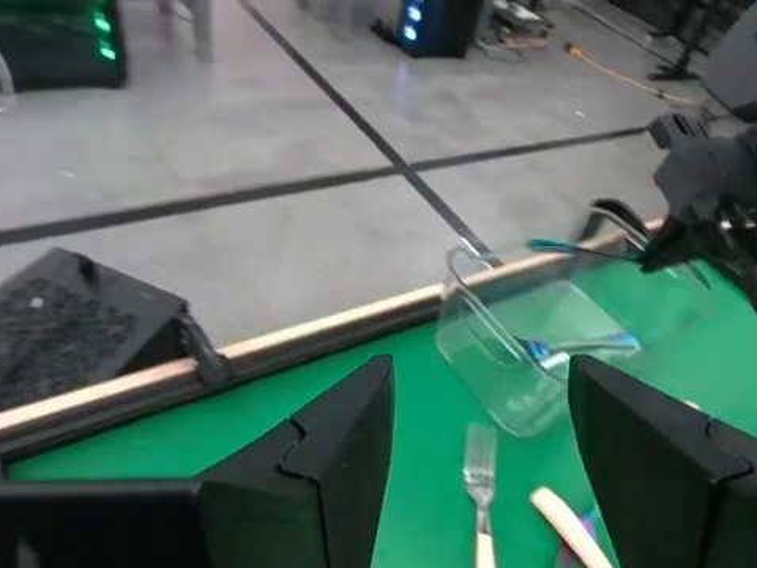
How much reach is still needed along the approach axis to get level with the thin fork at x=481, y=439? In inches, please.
Approximately 11 in
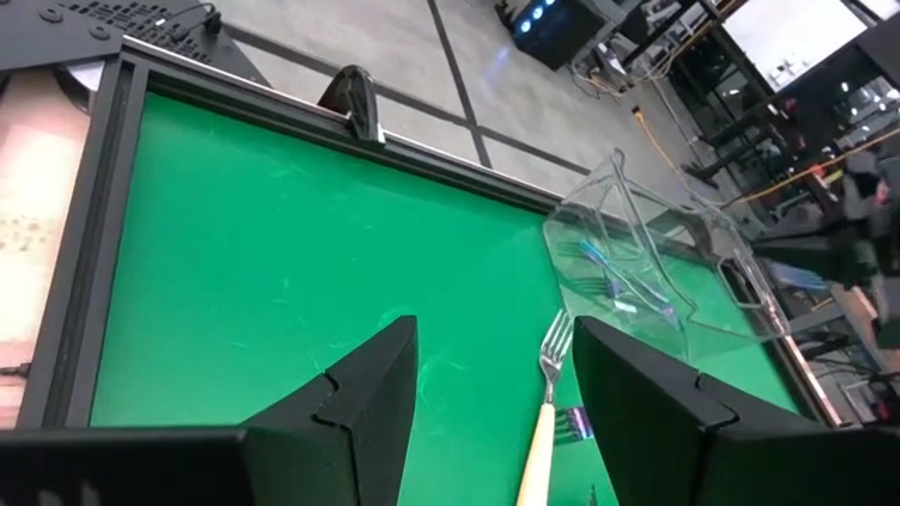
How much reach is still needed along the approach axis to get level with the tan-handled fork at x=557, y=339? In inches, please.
Approximately 10 in
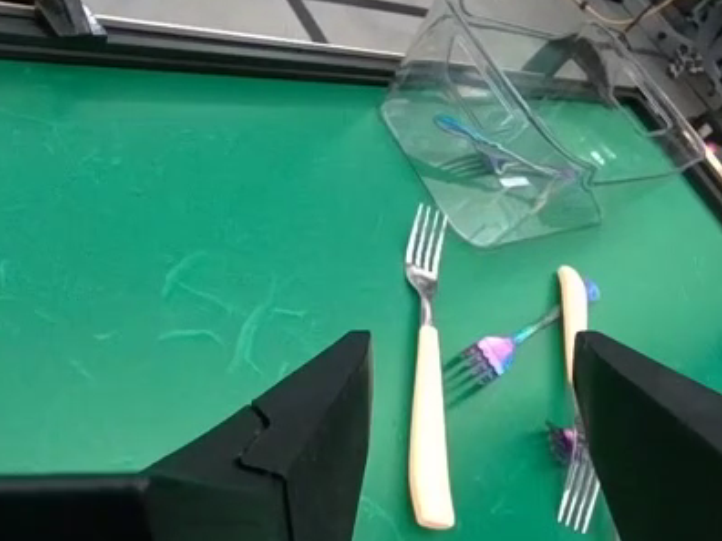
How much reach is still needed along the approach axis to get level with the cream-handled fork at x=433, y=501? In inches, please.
Approximately 5 in
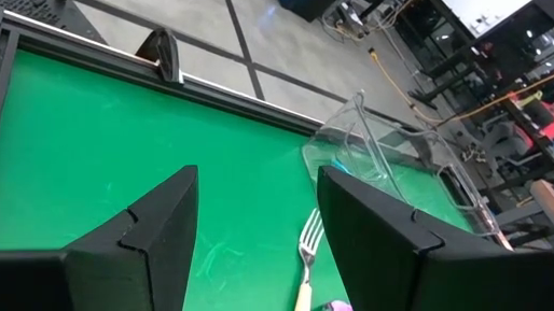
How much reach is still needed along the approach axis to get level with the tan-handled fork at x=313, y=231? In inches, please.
Approximately 9 in
